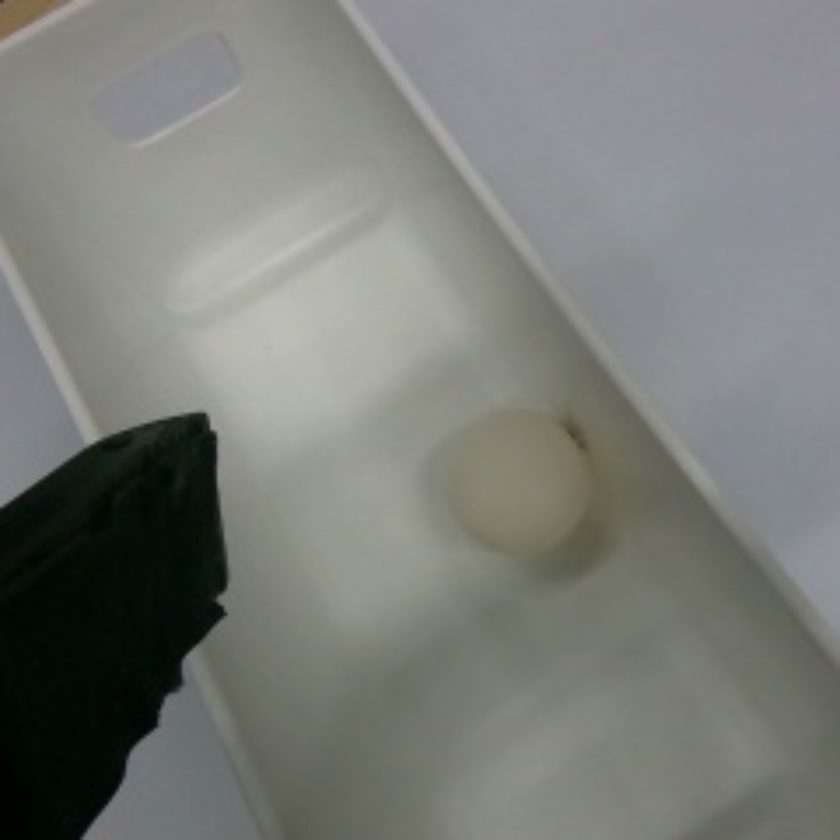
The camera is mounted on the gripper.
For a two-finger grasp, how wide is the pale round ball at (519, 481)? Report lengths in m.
0.045m
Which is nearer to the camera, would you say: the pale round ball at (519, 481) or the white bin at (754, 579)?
the white bin
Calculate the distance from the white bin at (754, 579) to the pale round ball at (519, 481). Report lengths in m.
0.101m
